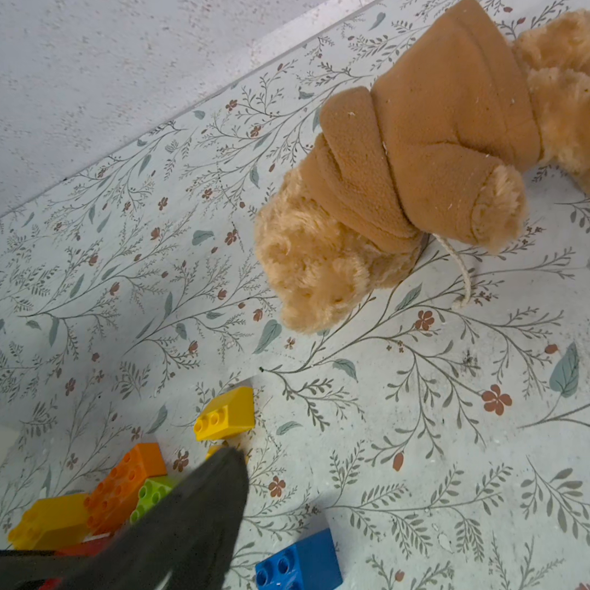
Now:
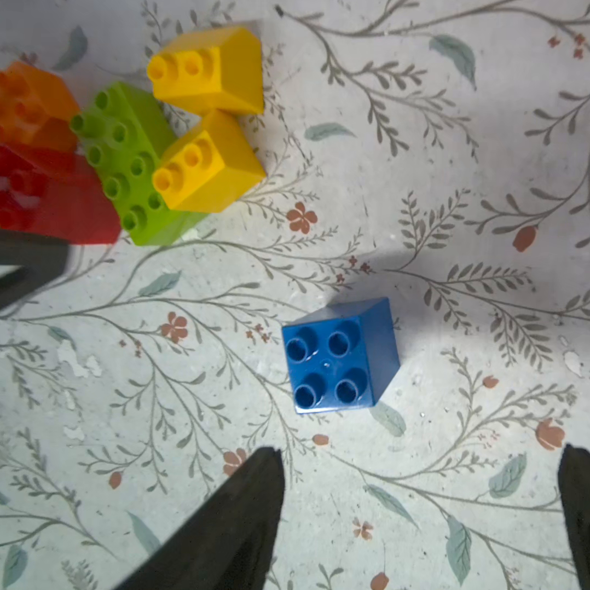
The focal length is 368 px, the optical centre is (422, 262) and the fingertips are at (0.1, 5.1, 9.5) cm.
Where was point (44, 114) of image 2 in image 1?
[142, 473]
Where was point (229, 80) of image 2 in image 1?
[232, 419]
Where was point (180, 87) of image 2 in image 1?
[208, 431]
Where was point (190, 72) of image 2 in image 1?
[213, 423]
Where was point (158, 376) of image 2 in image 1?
out of view
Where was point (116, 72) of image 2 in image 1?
[180, 425]
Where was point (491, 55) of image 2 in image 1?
[362, 362]
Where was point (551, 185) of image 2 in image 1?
[404, 423]
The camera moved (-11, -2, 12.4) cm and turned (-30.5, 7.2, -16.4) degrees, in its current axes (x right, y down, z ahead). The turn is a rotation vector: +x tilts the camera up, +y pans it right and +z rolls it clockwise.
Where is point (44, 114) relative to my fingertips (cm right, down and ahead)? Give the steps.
Match in image 1: (142, 473)
Lens distortion: small, but non-square pixels can throw off triangulation
Estimated depth ≈ 17.1 cm
Right of the camera ≈ -17.6 cm
Down from the camera ≈ -6.4 cm
Offset = (right, down, depth) − fingertips = (-17.6, -6.4, 17.1) − (0.1, 5.1, 9.5) = (-17.7, -11.5, 7.6) cm
Between the fingers? no
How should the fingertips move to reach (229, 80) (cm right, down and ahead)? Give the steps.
Match in image 1: (232, 419)
Lens distortion: small, but non-square pixels can throw off triangulation
Estimated depth ≈ 15.0 cm
Right of the camera ≈ -7.9 cm
Down from the camera ≈ -6.9 cm
Offset = (right, down, depth) − fingertips = (-7.9, -6.9, 15.0) − (0.1, 5.1, 9.5) = (-8.0, -12.0, 5.5) cm
Between the fingers? no
